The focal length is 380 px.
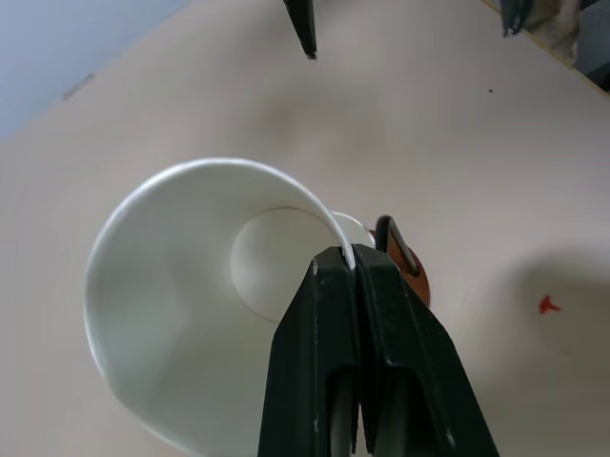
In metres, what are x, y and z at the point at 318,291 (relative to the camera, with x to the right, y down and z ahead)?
(0.003, 0.011, 0.070)

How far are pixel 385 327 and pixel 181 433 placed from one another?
0.056m

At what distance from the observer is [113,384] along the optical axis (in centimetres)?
8.6

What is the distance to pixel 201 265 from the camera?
0.140 metres

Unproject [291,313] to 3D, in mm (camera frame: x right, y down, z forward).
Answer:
(-3, 16, 70)

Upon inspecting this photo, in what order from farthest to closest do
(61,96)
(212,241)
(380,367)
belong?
(61,96) → (212,241) → (380,367)

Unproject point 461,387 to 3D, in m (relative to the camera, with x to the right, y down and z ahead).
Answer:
(0.025, 0.025, 0.058)

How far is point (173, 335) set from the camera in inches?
4.41

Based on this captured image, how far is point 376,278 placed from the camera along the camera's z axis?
0.073 m

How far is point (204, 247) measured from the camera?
0.137 m

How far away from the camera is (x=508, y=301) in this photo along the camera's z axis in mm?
251

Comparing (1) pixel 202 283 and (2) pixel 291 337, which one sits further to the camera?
(1) pixel 202 283

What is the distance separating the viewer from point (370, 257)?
82 mm

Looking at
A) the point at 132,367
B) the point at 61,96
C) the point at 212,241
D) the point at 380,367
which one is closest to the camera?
the point at 380,367

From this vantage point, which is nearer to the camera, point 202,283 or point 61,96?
point 202,283

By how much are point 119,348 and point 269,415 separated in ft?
0.174

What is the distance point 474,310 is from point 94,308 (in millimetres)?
238

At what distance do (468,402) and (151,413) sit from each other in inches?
2.72

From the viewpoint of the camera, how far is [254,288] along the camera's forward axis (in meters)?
0.159

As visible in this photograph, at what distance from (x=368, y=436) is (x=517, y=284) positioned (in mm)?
225

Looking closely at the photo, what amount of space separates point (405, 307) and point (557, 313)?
227 mm

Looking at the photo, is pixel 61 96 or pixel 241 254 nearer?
pixel 241 254

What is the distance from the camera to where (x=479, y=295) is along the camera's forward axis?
25.8 centimetres
